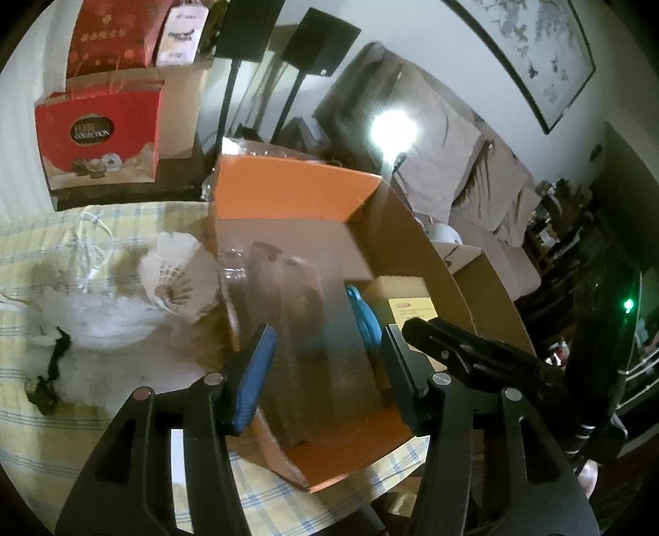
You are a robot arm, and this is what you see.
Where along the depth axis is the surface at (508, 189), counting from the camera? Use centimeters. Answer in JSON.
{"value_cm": 121.5}
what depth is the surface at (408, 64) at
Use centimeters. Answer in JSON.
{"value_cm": 67.1}
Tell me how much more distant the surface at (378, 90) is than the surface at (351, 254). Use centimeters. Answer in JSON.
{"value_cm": 39.1}
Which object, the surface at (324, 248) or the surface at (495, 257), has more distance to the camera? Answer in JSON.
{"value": "surface at (495, 257)"}
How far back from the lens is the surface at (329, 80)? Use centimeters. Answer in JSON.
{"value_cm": 83.4}
